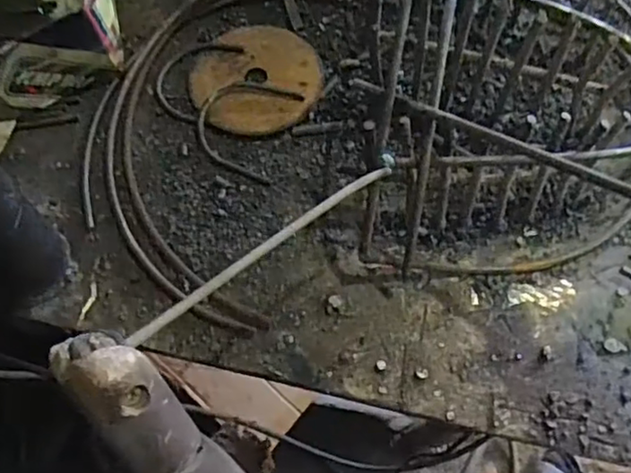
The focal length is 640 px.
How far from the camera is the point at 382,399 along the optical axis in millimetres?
351

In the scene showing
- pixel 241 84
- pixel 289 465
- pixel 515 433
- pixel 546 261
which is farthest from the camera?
pixel 289 465

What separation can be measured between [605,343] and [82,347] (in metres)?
0.29

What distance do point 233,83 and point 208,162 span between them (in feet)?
0.19

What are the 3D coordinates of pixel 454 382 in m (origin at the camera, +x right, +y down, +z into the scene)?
(0.078, 0.081, 0.355)

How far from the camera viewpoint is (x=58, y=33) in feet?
1.25

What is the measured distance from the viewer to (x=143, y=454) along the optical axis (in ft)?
0.67

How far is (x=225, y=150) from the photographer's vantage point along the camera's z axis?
16.23 inches

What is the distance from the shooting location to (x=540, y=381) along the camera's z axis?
1.164ft

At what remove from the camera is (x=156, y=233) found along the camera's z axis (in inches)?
15.31

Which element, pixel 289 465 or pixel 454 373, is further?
pixel 289 465

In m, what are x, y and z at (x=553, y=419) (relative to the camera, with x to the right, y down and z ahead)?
(0.129, 0.100, 0.345)

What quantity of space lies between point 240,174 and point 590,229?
22.1cm

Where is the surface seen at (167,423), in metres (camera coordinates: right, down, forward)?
(-0.048, 0.061, 0.206)

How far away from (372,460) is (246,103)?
946 millimetres

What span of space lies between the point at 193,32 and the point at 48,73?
0.10 meters

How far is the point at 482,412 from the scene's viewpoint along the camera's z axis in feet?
1.14

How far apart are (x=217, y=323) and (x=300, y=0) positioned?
239 mm

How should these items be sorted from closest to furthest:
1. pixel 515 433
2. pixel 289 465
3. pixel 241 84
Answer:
pixel 515 433 < pixel 241 84 < pixel 289 465

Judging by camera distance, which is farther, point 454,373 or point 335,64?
point 335,64

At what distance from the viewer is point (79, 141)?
411mm

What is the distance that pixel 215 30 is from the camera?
0.45 metres

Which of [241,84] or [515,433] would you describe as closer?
[515,433]
